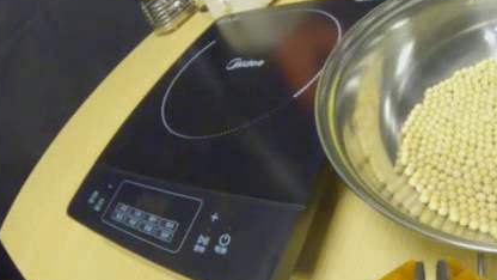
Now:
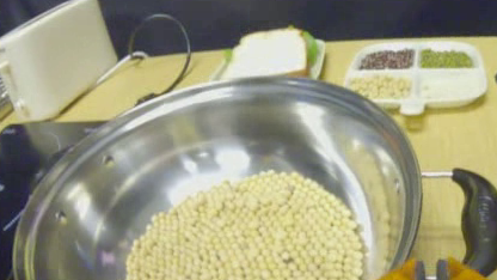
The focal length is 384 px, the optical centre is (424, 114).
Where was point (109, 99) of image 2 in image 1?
out of view
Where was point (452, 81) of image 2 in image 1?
out of view
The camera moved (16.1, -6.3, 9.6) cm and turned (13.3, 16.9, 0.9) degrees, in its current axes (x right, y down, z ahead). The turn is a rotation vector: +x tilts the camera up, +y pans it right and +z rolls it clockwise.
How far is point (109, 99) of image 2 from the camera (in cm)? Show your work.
Match in image 1: out of view, so can't triangulate
Estimated depth ~ 44.3 cm
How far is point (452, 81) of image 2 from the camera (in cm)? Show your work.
Match in image 1: out of view, so can't triangulate
Estimated depth ~ 42.5 cm
